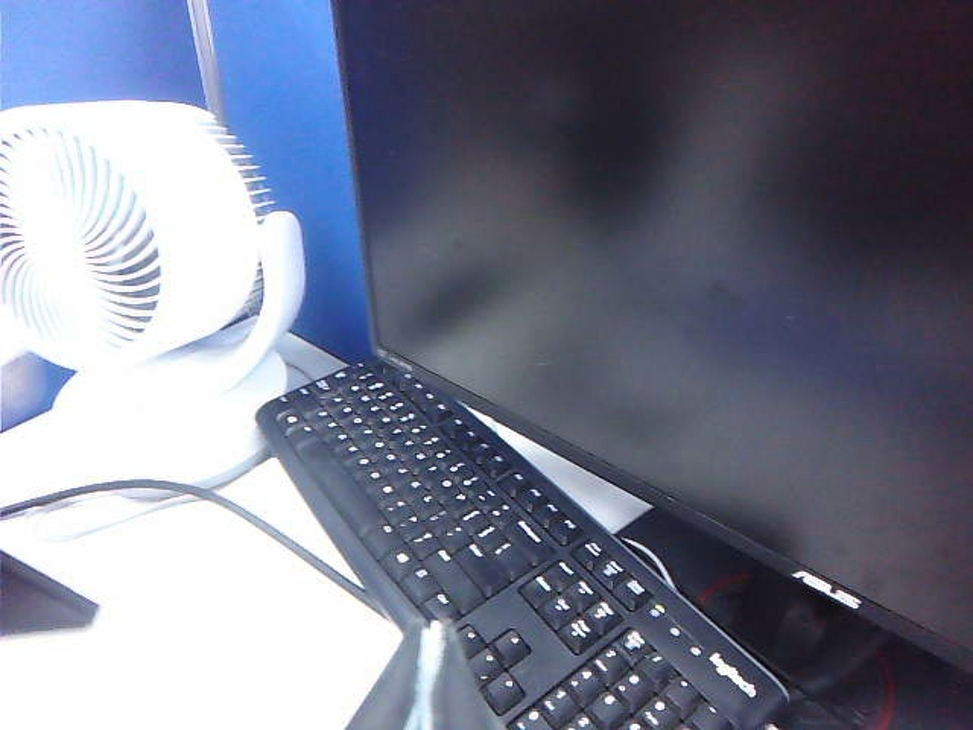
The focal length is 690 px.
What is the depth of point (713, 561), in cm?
48.8
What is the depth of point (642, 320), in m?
0.323
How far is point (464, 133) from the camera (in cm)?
34.1
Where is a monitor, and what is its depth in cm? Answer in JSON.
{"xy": [666, 231], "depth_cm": 29.3}
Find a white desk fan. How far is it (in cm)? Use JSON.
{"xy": [143, 242], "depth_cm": 49.2}
